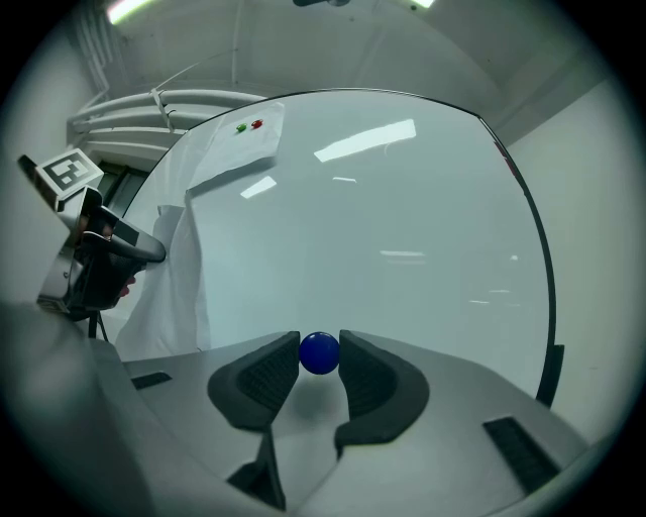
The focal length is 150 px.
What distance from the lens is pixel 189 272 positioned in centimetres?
15.5

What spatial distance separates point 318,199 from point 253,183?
110 mm

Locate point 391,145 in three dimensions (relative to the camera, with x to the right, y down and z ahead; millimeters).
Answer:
(103, -165, 191)

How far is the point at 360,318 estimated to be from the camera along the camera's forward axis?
11.9 cm

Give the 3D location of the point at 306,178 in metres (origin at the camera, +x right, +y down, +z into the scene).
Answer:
(-0.022, -0.100, 0.186)

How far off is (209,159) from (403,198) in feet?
1.27

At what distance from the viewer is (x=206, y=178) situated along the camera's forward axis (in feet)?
0.72

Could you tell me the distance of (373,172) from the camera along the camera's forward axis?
0.571 ft

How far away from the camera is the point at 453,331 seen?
0.331 ft

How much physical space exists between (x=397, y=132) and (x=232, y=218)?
0.964ft

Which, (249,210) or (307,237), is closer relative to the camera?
(307,237)

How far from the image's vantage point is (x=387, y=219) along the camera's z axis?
0.486 ft

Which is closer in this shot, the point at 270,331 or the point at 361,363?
the point at 361,363

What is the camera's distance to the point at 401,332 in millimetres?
110

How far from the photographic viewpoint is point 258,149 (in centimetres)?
22.2

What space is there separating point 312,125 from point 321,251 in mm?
265

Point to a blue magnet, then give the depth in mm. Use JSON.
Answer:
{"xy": [320, 356], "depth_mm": 96}

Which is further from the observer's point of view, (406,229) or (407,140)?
(407,140)
